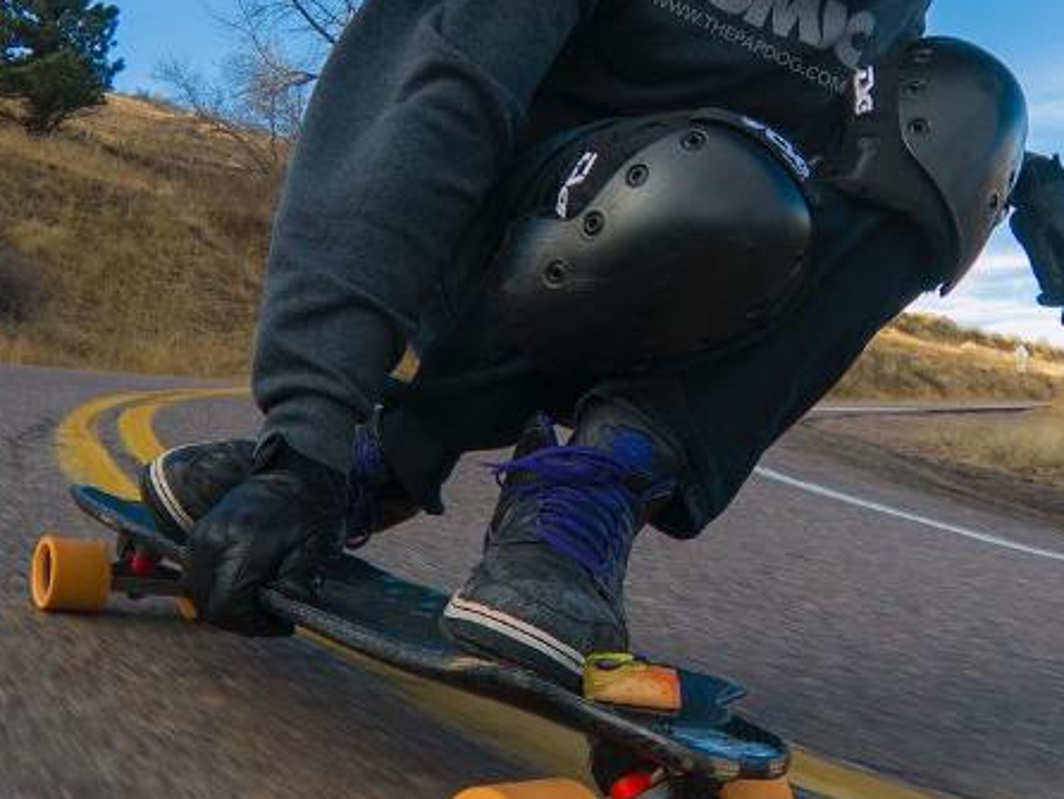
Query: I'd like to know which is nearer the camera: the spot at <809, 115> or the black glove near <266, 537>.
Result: The black glove near <266, 537> is the nearer one.
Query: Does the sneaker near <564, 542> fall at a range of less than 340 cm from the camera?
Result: Yes.
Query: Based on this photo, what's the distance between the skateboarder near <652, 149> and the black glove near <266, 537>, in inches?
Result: roughly 16.5 in
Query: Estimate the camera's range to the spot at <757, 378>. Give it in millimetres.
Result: It's about 1720 mm away.
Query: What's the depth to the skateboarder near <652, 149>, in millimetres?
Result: 1633 mm from the camera.
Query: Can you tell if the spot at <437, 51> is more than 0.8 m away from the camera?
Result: Yes.
